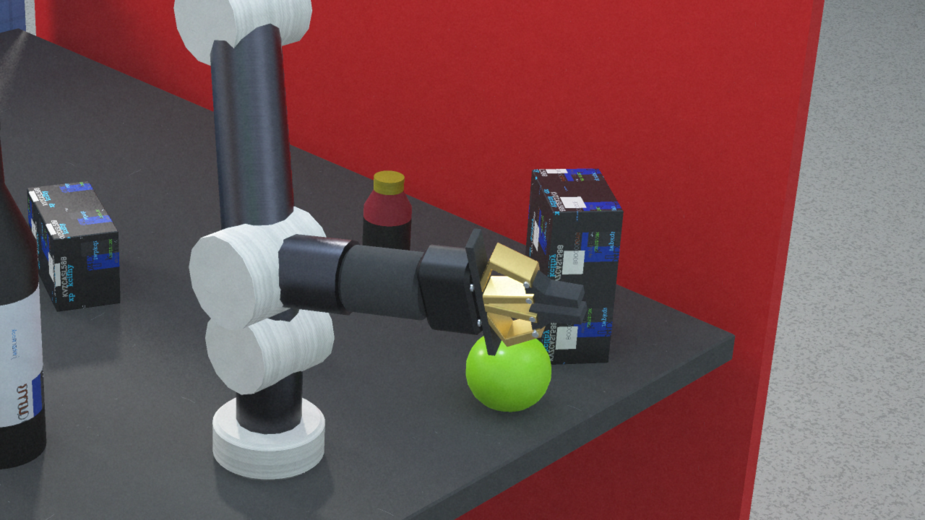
- measured depth of the bottle near [387, 213]: 6.1 feet.
- distance from the bottle near [387, 213] to the box near [74, 245]: 1.0 feet.
- depth of the box near [74, 245]: 5.8 feet.
